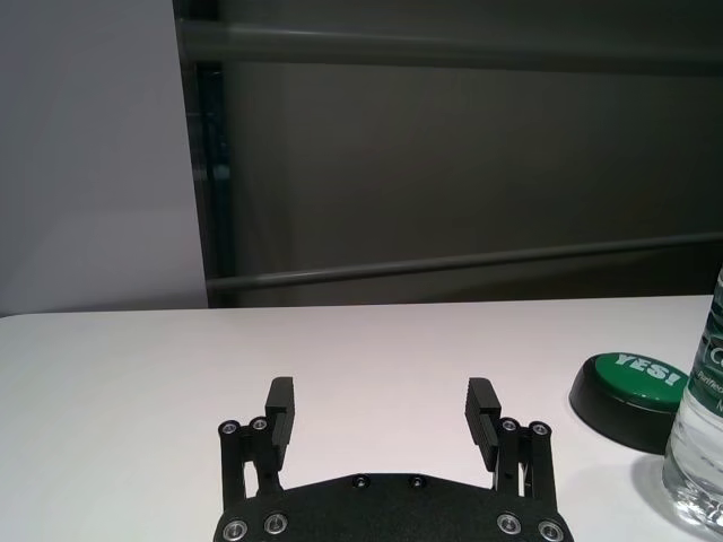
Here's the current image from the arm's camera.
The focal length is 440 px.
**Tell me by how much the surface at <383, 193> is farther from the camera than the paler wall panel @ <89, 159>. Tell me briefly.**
Something like 43.7 centimeters.

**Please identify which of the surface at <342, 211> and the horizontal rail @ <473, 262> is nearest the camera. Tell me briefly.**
The closer one is the horizontal rail @ <473, 262>.

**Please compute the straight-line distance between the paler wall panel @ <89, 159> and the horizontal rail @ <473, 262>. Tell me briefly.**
About 56.6 centimeters.

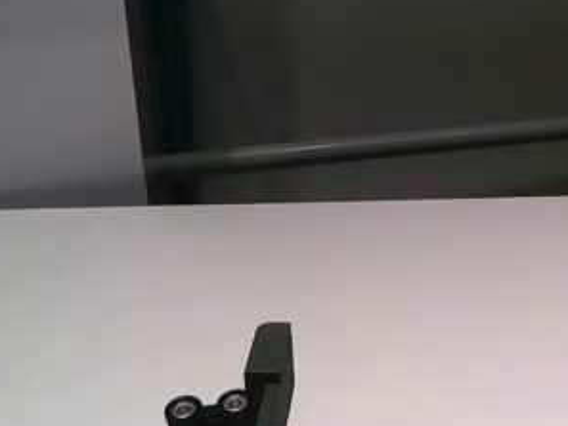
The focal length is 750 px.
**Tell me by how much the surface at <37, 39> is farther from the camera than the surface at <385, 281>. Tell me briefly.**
Something like 8.9 centimeters.

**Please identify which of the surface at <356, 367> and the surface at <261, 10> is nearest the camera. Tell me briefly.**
The closer one is the surface at <356, 367>.

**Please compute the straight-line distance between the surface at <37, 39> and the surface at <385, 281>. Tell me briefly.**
About 27.6 centimeters.

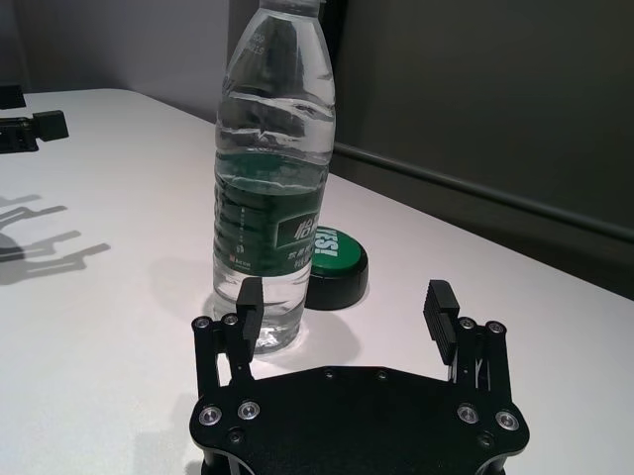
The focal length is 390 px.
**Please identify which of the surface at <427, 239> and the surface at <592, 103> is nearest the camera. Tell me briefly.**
The closer one is the surface at <427, 239>.

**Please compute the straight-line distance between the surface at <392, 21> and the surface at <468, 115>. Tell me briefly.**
About 25.5 centimeters.

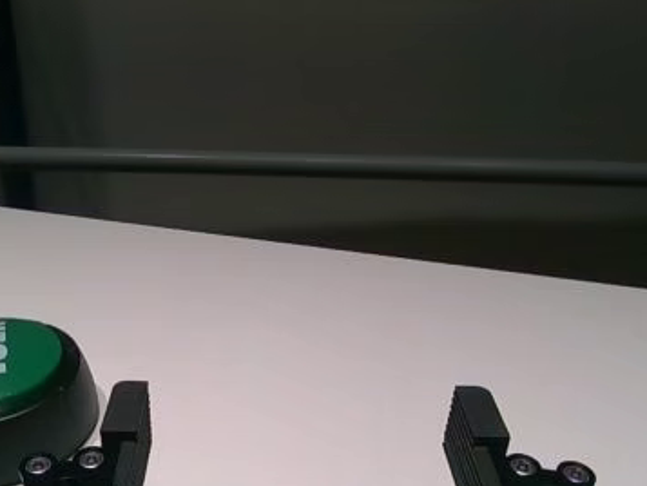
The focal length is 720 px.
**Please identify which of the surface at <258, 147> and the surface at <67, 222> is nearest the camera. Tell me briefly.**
The closer one is the surface at <67, 222>.

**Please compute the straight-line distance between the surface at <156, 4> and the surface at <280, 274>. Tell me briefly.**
About 52.5 centimeters.

